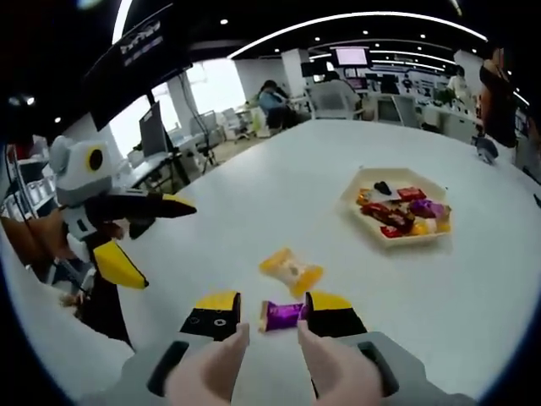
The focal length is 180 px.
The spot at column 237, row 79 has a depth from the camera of 4361 mm.
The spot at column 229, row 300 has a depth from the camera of 87 mm.
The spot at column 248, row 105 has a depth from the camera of 3699 mm.
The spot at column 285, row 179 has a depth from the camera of 434 mm.
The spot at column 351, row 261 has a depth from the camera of 216 mm.
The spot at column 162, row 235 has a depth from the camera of 369 mm.
